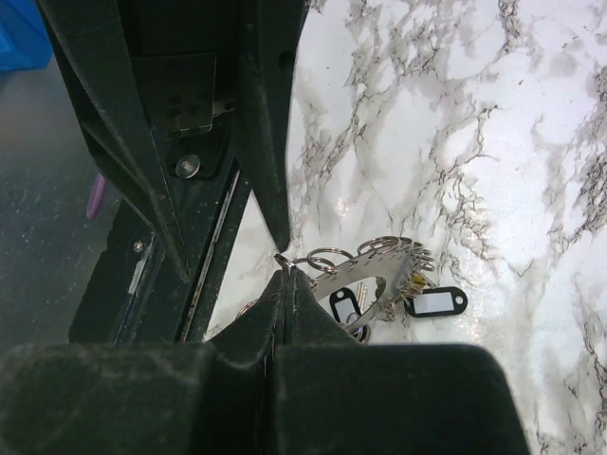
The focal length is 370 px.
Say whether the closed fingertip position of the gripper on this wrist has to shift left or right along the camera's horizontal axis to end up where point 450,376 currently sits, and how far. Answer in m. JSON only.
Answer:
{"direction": "right", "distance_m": 0.019}

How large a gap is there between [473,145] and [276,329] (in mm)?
306

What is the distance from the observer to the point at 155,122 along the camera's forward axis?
0.581 feet

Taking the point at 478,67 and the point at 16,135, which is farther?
the point at 16,135

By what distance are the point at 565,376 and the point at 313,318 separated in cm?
25.0

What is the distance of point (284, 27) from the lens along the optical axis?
0.463ft

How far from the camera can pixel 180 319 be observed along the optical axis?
0.353 metres

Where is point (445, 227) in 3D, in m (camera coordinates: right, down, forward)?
(0.117, -0.001, 0.313)

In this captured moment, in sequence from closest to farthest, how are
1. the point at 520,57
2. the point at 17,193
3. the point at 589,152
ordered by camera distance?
the point at 589,152, the point at 520,57, the point at 17,193

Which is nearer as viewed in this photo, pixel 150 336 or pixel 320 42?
pixel 150 336

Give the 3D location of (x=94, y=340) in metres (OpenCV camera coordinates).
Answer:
(-0.211, 0.111, 0.368)

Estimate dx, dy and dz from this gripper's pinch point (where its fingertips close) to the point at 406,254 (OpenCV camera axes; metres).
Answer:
(0.061, -0.006, 0.056)

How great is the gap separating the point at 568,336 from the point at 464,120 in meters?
0.199

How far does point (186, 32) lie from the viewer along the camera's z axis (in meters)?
0.144

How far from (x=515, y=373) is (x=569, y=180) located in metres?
0.160

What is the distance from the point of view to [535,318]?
271mm

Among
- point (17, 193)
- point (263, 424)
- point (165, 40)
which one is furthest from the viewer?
point (17, 193)

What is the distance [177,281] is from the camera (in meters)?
0.368

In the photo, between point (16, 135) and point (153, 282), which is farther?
point (16, 135)

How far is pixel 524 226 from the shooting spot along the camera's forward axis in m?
0.296

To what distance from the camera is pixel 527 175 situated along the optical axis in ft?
1.015

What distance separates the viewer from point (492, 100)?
1.124 ft

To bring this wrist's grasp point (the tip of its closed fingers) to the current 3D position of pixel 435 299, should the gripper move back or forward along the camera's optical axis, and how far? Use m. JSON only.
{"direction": "forward", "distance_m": 0.145}

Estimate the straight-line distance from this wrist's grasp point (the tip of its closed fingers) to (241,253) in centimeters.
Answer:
21.7

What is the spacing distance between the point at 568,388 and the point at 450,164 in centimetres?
19.2

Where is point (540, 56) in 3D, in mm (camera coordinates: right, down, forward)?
(220, -162, 345)

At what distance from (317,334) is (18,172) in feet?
1.893
